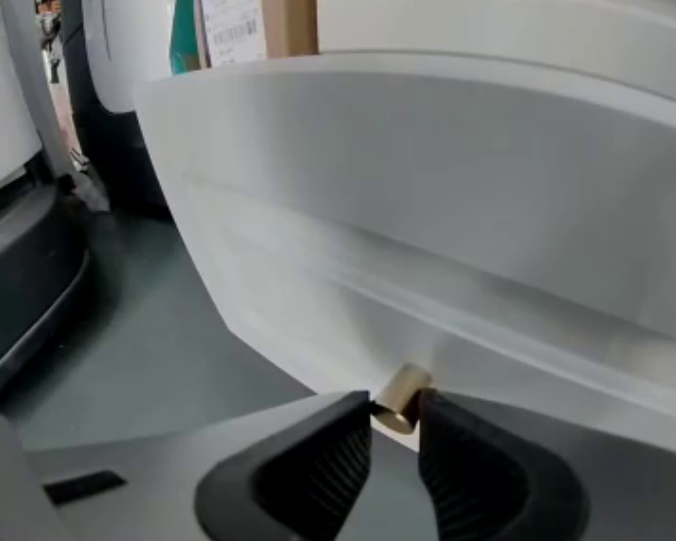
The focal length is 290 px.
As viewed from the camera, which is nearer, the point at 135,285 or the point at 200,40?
the point at 200,40

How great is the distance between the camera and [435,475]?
8.8 cm

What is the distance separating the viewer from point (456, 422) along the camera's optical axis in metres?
0.078

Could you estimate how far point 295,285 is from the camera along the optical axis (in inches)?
5.29

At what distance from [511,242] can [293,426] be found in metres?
0.081

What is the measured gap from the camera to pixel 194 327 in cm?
40.9

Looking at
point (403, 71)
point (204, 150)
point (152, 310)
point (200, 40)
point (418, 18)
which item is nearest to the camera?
point (403, 71)

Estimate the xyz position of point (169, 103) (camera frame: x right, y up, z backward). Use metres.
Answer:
(-0.089, 0.083, -0.129)

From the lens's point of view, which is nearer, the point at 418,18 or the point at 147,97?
the point at 147,97

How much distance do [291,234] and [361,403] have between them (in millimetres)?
71

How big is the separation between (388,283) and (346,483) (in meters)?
0.072

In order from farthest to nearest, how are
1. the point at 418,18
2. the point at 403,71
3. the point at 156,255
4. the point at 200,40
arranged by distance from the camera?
the point at 156,255
the point at 200,40
the point at 418,18
the point at 403,71

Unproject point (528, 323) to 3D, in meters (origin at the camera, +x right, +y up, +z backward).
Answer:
(0.061, -0.018, -0.080)

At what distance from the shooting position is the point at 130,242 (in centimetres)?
58.6

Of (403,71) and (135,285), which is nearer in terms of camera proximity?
(403,71)

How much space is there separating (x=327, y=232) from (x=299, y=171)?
0.025 metres

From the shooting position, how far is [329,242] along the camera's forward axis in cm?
11.2

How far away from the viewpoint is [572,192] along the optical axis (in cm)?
5.1

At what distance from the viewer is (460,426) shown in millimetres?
76

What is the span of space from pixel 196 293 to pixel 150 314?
3.13 inches

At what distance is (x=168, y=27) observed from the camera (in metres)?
0.361

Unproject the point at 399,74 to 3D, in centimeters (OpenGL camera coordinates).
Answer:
(1.4, 5.1, -6.4)

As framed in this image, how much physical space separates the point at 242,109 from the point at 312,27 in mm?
199
